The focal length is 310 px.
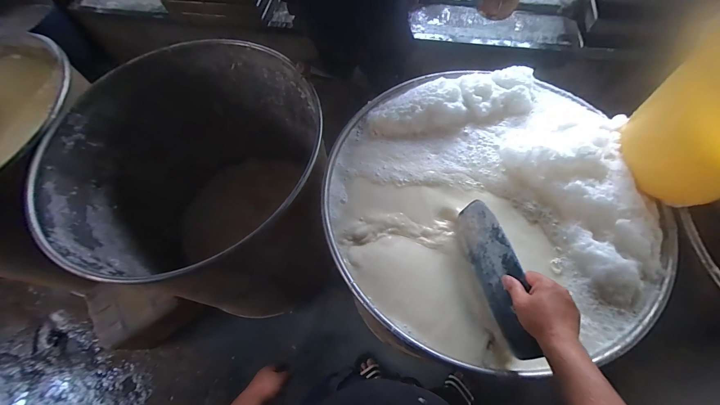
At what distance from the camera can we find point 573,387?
409 mm

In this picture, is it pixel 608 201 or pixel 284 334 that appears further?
pixel 284 334

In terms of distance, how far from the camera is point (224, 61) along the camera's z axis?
1114mm

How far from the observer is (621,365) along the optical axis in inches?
30.08

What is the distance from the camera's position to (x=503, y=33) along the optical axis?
153.8 cm

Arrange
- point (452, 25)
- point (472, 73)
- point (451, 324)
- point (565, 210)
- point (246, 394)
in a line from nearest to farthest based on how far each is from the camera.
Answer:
point (246, 394), point (451, 324), point (565, 210), point (472, 73), point (452, 25)

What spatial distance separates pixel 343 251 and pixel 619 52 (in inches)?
61.53

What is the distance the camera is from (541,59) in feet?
5.04

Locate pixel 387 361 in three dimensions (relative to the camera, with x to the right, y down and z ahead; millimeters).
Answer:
(115, 663, 1295)

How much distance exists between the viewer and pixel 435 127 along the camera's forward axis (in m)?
0.85

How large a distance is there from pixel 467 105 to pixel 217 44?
0.87m

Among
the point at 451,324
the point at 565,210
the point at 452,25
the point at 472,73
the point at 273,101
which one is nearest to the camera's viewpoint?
the point at 451,324

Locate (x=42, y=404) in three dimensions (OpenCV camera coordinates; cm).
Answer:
(-113.1, 72.0, 110.3)

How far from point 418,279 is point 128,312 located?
1083 mm

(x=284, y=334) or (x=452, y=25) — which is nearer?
(x=284, y=334)

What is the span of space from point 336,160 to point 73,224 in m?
0.67

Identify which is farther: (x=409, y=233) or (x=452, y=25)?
(x=452, y=25)

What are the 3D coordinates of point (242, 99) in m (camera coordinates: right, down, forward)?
(-0.523, -0.457, 1.377)

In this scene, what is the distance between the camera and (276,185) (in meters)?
1.76

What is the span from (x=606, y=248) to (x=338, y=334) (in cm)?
101.0

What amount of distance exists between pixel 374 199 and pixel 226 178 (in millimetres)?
1031

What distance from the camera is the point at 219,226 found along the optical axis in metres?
1.58

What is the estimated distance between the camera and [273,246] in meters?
1.11
